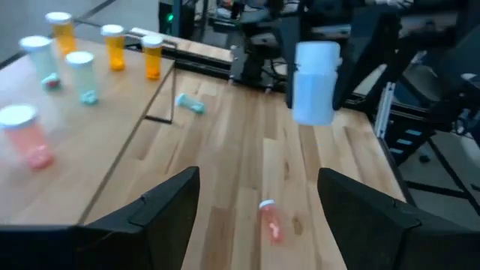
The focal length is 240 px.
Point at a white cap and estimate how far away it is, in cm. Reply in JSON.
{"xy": [57, 18], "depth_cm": 32.6}
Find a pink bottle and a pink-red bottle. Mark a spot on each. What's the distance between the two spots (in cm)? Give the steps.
Pink bottle: pixel (19, 115), depth ≈ 20.0 cm
Pink-red bottle: pixel (268, 212), depth ≈ 41.9 cm
Offset in the image plane ≈ 27.5 cm
Depth offset = 41.9 - 20.0 = 21.9 cm
Straight-line distance = sqrt(offset in the image plane^2 + depth offset^2) = sqrt(27.5^2 + 21.9^2) = 35.2 cm
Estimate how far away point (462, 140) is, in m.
2.366
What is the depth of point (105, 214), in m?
0.358
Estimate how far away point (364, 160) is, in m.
0.572
